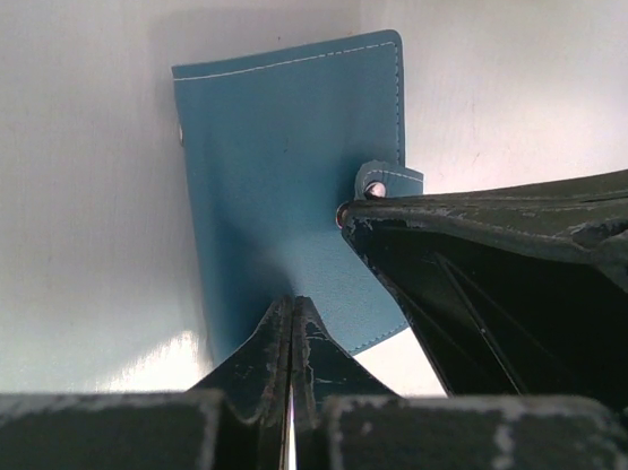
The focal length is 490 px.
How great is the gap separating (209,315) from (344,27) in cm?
9.3

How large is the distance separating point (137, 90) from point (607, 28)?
0.767 ft

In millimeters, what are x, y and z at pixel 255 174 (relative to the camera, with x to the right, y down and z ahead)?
(-17, -17, 137)

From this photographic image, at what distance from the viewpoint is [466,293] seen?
116 mm

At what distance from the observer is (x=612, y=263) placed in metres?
0.080

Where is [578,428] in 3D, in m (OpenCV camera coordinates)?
(0.018, 0.013, 0.033)

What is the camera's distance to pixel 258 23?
12.7 centimetres

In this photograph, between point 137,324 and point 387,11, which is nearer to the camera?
point 137,324

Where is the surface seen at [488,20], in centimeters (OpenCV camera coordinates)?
(6.4, -7.9, 18.4)

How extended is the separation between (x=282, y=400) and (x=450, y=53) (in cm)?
14.4

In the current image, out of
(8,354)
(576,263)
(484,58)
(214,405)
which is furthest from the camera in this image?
(484,58)

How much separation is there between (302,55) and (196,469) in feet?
0.408

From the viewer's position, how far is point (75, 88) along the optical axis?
0.341 ft

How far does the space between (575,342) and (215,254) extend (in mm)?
89

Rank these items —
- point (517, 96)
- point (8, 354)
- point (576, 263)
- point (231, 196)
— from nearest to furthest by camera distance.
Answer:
point (576, 263), point (8, 354), point (231, 196), point (517, 96)

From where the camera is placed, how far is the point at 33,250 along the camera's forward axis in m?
0.107

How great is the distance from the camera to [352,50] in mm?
147

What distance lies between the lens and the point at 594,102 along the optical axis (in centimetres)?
25.5

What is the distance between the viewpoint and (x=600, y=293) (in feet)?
0.285

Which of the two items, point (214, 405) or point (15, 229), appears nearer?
point (214, 405)

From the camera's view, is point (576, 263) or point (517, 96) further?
point (517, 96)

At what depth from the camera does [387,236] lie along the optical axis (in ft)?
0.443
